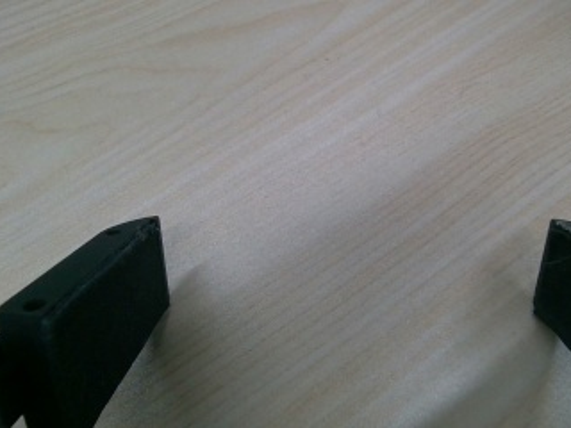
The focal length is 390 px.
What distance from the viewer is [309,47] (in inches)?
5.38

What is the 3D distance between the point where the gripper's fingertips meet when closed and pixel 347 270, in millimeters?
14

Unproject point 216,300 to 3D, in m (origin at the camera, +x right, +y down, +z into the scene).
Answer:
(-0.017, 0.022, 0.101)

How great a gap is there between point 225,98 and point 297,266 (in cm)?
6.3

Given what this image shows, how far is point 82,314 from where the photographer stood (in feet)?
0.20

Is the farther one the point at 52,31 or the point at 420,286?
the point at 52,31

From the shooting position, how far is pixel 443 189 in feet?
0.35

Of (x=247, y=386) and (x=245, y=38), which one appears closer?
(x=247, y=386)

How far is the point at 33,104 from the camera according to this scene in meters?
0.14

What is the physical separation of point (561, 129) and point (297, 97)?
0.08m

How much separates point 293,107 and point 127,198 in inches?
2.27

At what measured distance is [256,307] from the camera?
9.9cm

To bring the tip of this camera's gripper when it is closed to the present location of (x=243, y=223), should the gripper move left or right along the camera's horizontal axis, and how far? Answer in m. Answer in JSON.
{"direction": "left", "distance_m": 0.030}

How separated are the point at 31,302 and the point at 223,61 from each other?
0.10m

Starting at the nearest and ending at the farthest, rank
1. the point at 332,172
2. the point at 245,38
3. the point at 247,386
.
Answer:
the point at 247,386 → the point at 332,172 → the point at 245,38

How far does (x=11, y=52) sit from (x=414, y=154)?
14.7 centimetres

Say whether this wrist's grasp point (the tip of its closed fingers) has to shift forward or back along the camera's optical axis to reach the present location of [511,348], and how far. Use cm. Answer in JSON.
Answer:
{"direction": "back", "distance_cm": 2.3}

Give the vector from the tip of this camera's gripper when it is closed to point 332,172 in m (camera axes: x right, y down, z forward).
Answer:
(-0.005, -0.020, 0.002)

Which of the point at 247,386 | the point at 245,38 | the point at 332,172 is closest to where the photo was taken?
the point at 247,386

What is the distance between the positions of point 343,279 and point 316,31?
0.304 feet

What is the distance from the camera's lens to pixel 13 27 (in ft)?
0.50

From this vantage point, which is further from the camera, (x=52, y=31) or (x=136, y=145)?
(x=52, y=31)

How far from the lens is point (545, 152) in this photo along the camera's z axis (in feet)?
0.36

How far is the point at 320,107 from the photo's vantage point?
0.409ft

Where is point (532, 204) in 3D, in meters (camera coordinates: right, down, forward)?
(0.070, -0.003, 0.104)

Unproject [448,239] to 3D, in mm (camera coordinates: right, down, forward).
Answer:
(44, 7, 102)

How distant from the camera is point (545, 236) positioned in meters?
0.10
